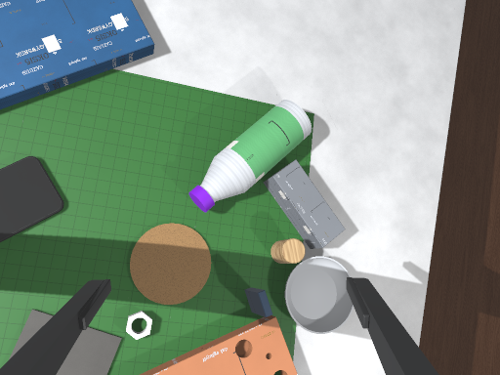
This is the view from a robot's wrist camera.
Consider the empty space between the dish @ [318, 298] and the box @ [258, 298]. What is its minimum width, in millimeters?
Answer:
Approximately 29 mm
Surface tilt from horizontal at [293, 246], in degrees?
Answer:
Approximately 0°
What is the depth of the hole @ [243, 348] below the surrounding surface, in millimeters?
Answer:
Approximately 16 mm
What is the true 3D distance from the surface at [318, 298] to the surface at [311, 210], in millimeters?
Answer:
Approximately 114 mm
